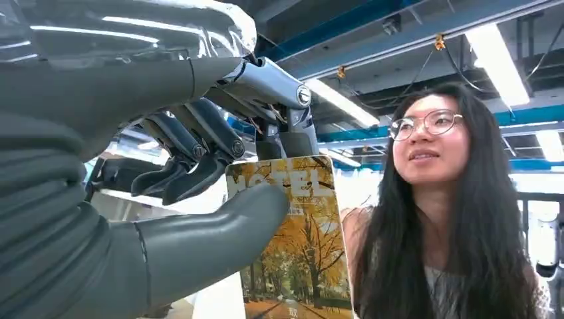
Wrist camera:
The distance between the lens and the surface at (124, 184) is 93.4cm.
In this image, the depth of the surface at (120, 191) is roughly 94.0cm.
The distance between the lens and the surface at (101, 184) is 100.2cm.
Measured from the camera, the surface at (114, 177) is 93.5cm away.
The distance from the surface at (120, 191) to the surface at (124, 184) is 3.1cm.
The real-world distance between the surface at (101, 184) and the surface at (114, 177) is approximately 11.5cm.
